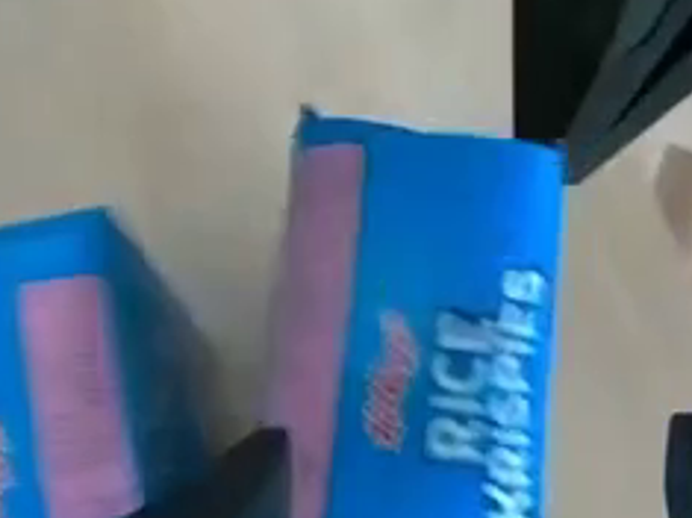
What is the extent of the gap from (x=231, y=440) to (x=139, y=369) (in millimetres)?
121

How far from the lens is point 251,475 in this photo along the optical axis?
8.6cm

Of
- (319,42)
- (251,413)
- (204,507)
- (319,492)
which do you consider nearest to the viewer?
(204,507)

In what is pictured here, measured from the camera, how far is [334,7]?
272mm

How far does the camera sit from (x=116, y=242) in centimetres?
13.3

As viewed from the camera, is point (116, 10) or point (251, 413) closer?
point (251, 413)

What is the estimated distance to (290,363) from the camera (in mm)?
121

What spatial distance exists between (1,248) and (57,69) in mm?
155

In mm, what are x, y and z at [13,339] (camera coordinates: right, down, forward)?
(-41, 10, 120)

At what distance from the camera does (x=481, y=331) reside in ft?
0.398

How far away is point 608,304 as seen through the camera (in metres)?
0.255

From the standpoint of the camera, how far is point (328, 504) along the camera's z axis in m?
0.116

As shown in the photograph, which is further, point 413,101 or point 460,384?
point 413,101

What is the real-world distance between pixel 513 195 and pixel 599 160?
0.150ft

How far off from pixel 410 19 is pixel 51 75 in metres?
0.100

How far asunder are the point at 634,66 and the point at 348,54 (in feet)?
0.445

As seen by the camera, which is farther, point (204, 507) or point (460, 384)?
point (460, 384)

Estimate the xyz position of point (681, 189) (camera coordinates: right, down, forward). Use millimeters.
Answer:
(111, -23, 309)

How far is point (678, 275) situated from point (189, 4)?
0.509ft

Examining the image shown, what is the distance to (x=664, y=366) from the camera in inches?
9.91

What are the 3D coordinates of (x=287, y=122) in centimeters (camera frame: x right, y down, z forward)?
(-1.6, -3.7, 26.4)

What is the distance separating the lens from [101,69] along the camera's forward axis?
266mm

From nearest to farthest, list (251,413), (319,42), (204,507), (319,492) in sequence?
1. (204,507)
2. (319,492)
3. (251,413)
4. (319,42)
